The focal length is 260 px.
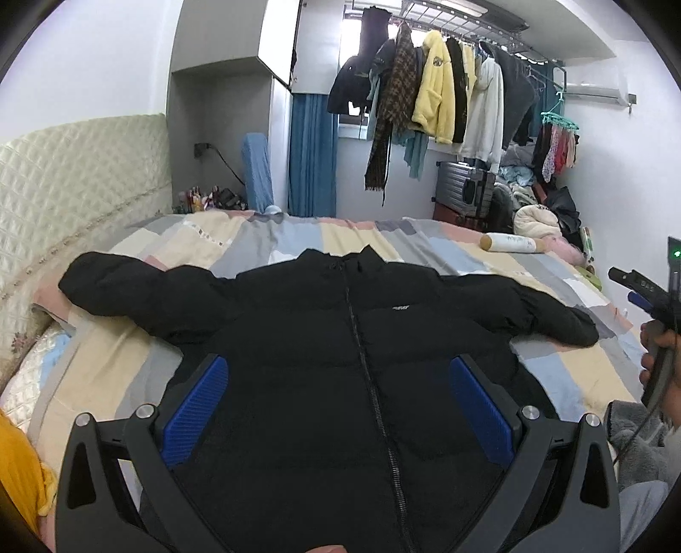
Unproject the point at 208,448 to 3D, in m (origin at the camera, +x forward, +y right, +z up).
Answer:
(0.218, -0.141, -0.184)

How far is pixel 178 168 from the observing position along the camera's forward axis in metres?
1.06

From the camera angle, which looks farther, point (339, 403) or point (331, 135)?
point (331, 135)

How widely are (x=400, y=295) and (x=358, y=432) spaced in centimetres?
32.2

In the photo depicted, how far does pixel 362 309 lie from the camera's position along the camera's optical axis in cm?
50.0

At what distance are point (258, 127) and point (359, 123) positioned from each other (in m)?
1.05

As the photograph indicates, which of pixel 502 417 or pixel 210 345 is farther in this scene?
pixel 210 345

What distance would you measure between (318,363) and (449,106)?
1.36 metres

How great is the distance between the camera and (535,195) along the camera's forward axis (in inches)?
63.12

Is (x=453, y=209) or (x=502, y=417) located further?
(x=453, y=209)

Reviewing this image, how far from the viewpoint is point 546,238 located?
1.43 metres

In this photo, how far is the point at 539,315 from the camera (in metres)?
0.44

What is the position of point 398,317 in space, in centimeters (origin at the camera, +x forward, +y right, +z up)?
(47.1, 11.2, -6.9)

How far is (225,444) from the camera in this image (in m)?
0.23

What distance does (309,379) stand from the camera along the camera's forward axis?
1.061 ft

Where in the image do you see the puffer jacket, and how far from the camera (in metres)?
(323,340), 0.403 metres

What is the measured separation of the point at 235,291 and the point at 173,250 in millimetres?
289

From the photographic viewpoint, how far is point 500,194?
1722mm
